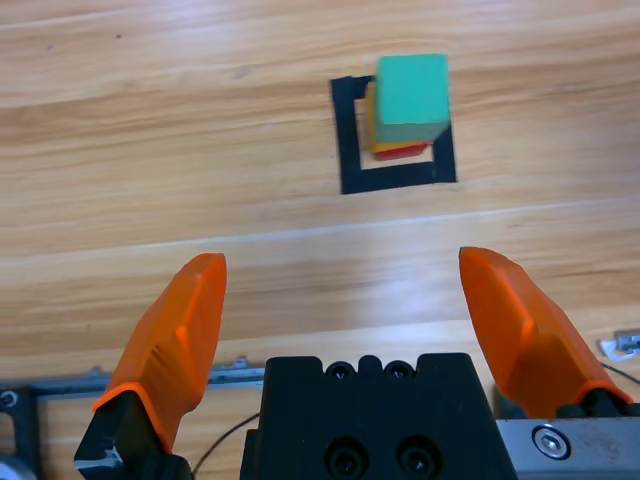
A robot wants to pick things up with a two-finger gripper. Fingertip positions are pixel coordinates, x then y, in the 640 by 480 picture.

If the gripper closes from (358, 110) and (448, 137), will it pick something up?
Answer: Yes

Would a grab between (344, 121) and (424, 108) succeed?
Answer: No

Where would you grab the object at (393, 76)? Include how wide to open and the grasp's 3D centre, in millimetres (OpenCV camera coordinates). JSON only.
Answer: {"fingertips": [[357, 110], [453, 108]], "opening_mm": 71, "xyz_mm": [64, -100, 292]}

